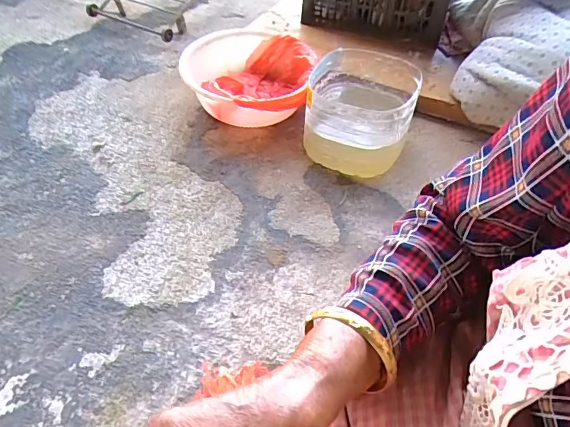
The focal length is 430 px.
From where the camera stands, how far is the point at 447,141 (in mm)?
1137

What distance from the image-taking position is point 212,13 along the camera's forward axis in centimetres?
153.7

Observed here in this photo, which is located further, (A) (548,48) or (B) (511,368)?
(A) (548,48)

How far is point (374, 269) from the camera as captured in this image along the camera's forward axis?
0.301 meters

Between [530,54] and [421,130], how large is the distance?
0.973ft

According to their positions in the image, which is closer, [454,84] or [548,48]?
[548,48]

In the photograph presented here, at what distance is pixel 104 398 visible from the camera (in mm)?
706

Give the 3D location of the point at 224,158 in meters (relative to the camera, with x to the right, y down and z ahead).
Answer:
(-0.156, -0.141, 1.109)

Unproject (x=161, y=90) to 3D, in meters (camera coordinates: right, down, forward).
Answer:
(-0.361, -0.360, 1.265)

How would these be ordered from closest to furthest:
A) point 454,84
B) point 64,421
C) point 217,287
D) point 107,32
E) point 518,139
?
point 518,139, point 64,421, point 217,287, point 454,84, point 107,32

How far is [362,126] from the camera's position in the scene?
3.124ft

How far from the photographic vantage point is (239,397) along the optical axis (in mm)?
217

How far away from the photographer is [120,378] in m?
0.729

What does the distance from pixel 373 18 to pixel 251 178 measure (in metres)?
0.705

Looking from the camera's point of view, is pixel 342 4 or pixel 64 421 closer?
pixel 64 421

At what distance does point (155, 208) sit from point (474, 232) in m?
0.792

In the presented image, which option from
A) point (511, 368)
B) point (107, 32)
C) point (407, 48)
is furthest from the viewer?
point (107, 32)

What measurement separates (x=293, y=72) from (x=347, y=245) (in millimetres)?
550

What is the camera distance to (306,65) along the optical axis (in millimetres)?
1158

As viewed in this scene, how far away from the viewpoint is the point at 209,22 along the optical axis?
154.1 cm

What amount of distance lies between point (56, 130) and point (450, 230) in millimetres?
1103

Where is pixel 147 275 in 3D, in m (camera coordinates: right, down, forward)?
(-0.273, 0.123, 0.861)

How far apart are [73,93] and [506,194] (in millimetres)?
1258
